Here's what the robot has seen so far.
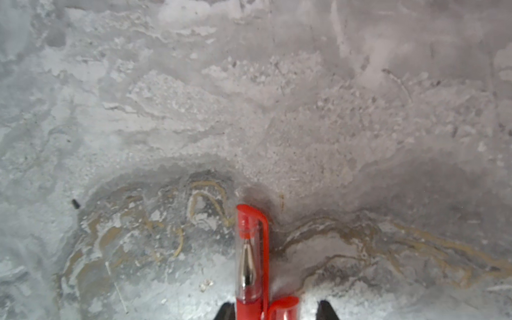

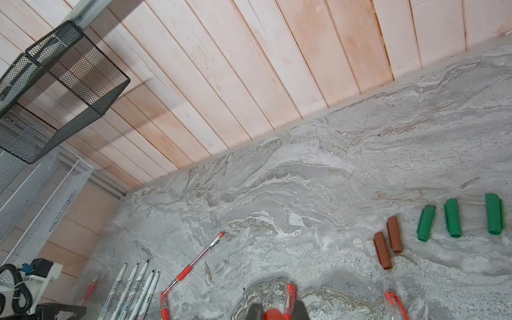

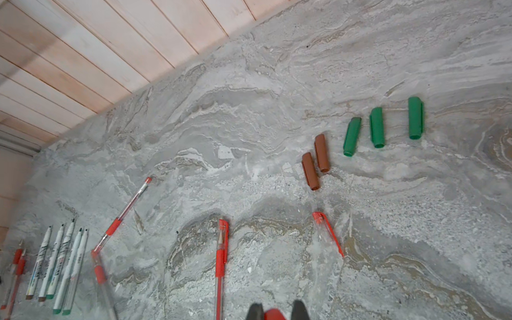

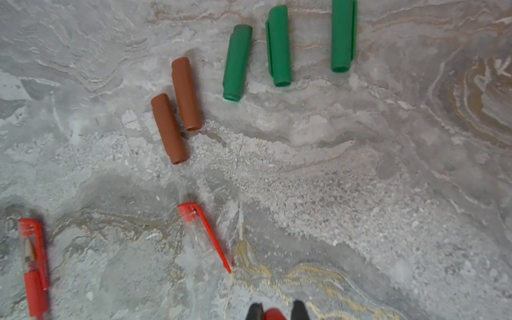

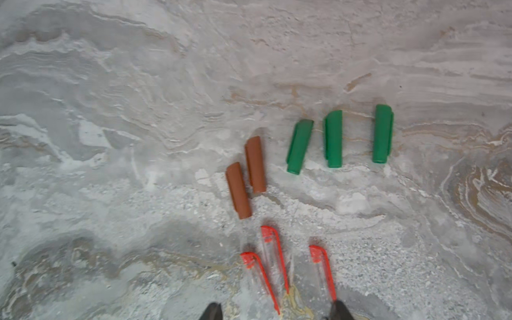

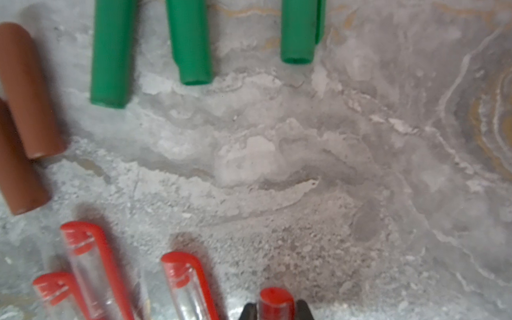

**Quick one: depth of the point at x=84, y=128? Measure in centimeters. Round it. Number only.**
11

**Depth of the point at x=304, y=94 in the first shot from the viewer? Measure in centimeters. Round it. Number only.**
10

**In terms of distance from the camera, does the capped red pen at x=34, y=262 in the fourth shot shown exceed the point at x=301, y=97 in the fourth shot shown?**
yes

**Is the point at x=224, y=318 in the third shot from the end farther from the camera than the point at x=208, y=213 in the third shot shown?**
no

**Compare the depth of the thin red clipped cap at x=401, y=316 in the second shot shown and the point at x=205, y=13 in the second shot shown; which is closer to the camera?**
thin red clipped cap at x=401, y=316 in the second shot shown

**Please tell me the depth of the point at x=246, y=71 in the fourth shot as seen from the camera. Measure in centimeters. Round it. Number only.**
17

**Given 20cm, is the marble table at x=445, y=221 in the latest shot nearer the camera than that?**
yes

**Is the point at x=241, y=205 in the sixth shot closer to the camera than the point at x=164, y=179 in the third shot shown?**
yes

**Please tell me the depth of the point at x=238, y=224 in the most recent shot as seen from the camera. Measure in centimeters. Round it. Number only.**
10

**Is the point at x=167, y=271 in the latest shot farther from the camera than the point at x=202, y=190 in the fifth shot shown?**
no

